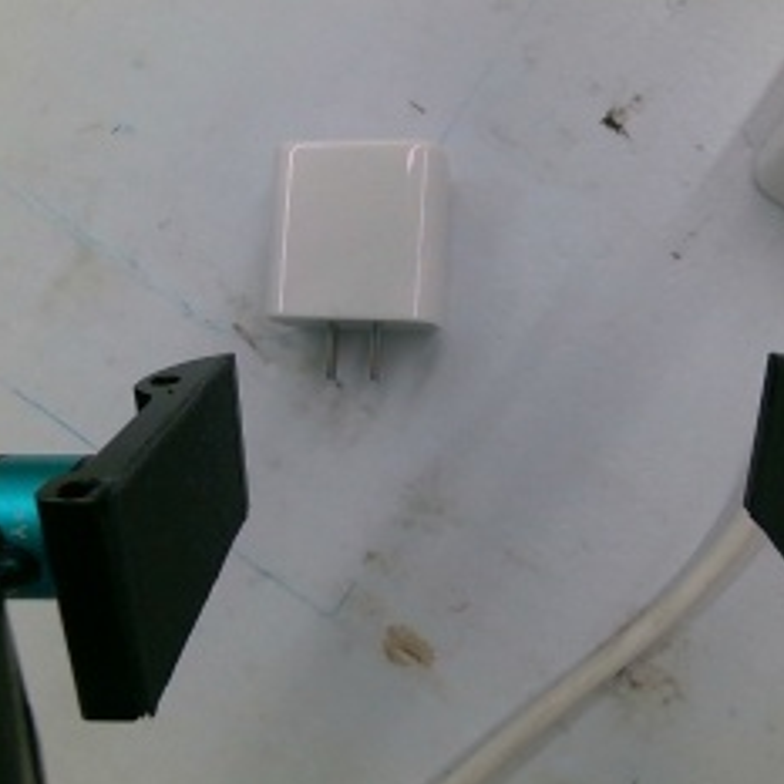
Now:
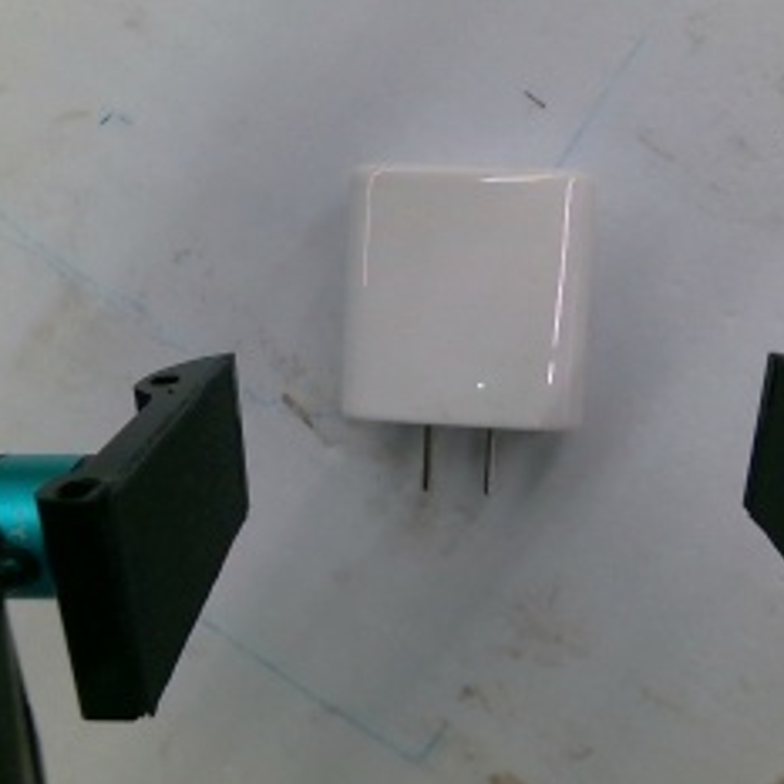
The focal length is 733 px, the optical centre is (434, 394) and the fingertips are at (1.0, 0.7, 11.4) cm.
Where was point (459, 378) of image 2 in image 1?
[349, 286]
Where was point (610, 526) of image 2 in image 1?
[478, 418]
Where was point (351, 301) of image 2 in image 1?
[276, 237]
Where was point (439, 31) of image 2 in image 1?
[350, 62]
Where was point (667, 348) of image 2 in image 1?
[518, 281]
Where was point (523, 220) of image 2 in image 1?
[394, 176]
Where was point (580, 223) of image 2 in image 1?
[436, 179]
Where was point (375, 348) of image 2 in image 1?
[289, 267]
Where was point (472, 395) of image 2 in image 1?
[358, 297]
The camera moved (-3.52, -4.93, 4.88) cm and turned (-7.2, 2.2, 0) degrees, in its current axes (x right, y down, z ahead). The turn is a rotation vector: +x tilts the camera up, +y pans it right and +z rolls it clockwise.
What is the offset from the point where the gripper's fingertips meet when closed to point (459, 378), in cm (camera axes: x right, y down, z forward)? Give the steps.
In image 1: (349, 286)
Lens distortion: small
Without the rotation = (349, 286) rotated by (7.2, -2.2, 0) degrees = (318, 189)
Disparity in y = 189 - 378 = -189 px
Pixels from centre = 189 - 394 = -205 px
Depth = (focal length × move down - pixels from centre × move ahead) / disparity = (733 × (-4.93) - (-205) × 4.88) / (-189) = (-3613.69 - (-1000.4)) / (-189) = -2613.29 / (-189) = 13.8 cm
Right of the camera = (x - centre x) × depth / focal length = (459 - 434) × 13.8 / 733 = 0.5 cm
Down from the camera = (y - centre y) × depth / focal length = (378 - 394) × 13.8 / 733 = -0.3 cm
Offset = (right, down, depth) - fingertips = (0.5, -0.3, 13.8) - (1.0, 0.7, 11.4) = (-0.5, -1.0, 2.4) cm
Between the fingers? no
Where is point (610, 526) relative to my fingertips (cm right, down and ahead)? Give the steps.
In image 1: (478, 418)
Lens distortion: small
Without the rotation = (478, 418) rotated by (7.2, -2.2, 0) degrees = (450, 326)
Disparity in y = 326 - 526 = -200 px
Pixels from centre = 326 - 394 = -68 px
Depth = (focal length × move down - pixels from centre × move ahead) / disparity = (733 × (-4.93) - (-68) × 4.88) / (-200) = (-3613.69 - (-331.84)) / (-200) = -3281.85 / (-200) = 16.4 cm
Right of the camera = (x - centre x) × depth / focal length = (610 - 434) × 16.4 / 733 = 3.9 cm
Down from the camera = (y - centre y) × depth / focal length = (526 - 394) × 16.4 / 733 = 3.0 cm
Offset = (right, down, depth) - fingertips = (3.9, 3.0, 16.4) - (1.0, 0.7, 11.4) = (2.9, 2.3, 5.0) cm
Between the fingers? no
